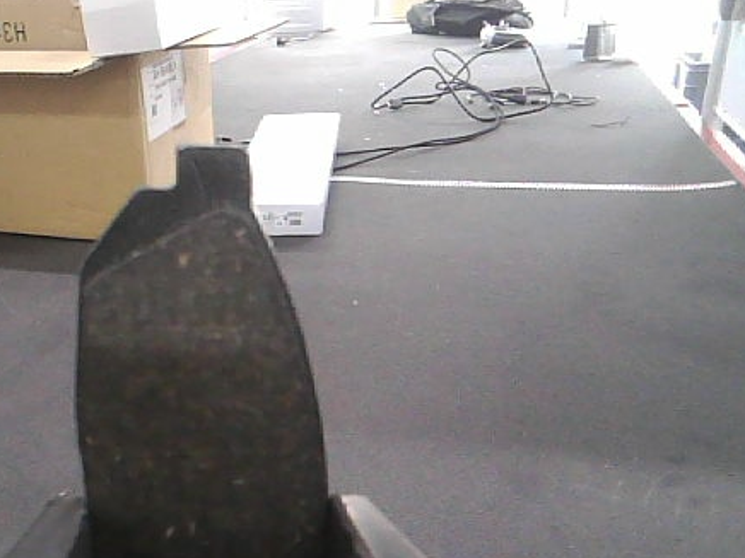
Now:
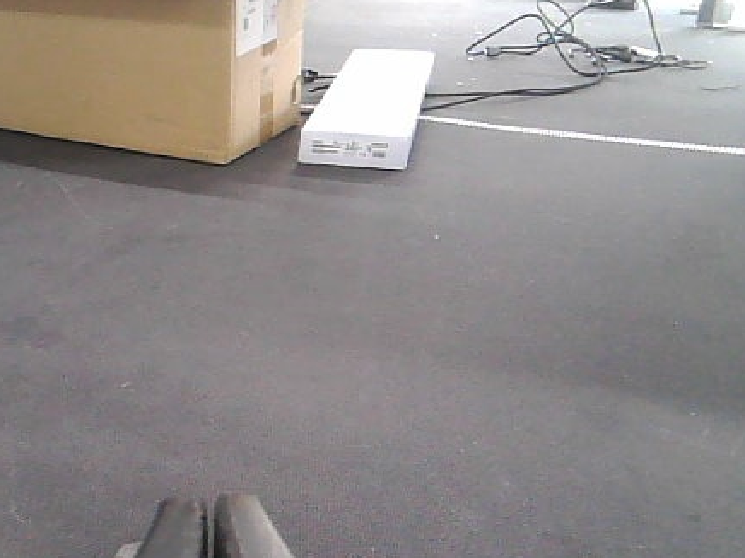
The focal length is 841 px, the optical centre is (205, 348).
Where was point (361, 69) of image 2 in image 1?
[272, 135]
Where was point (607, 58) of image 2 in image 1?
[503, 102]
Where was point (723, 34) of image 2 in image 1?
[609, 67]
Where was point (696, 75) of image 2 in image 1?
[587, 112]
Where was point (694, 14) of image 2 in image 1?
[581, 48]
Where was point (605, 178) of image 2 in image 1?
[509, 226]
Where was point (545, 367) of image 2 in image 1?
[467, 431]
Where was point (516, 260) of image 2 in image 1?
[432, 320]
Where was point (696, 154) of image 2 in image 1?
[591, 194]
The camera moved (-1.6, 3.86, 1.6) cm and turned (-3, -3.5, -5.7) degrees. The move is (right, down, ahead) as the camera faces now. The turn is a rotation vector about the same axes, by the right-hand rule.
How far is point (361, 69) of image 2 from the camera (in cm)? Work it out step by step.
Same point in image 1: (272, 135)
Lens distortion: small
Corrected for the turn = (272, 135) rotated by (3, 3.5, 5.7) degrees = (349, 96)
Disparity in y = 96 - 69 = 27 px
Pixels from centre = 96 - 348 = -252 px
Depth = (focal length · move down - pixels from centre · move ahead) / disparity = (841 · 3.86 - (-252) · 1.6) / 27 = (3246.26 - (-403.2)) / 27 = 3649.46 / 27 = 135.2 cm
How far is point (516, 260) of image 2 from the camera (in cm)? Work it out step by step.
Same point in image 1: (432, 320)
Lens distortion: small
Corrected for the turn = (432, 320) rotated by (3, 3.5, 5.7) degrees = (493, 301)
Disparity in y = 301 - 260 = 41 px
Pixels from centre = 301 - 348 = -47 px
Depth = (focal length · move down - pixels from centre · move ahead) / disparity = (841 · 3.86 - (-47) · 1.6) / 41 = (3246.26 - (-75.2)) / 41 = 3321.46 / 41 = 81.0 cm
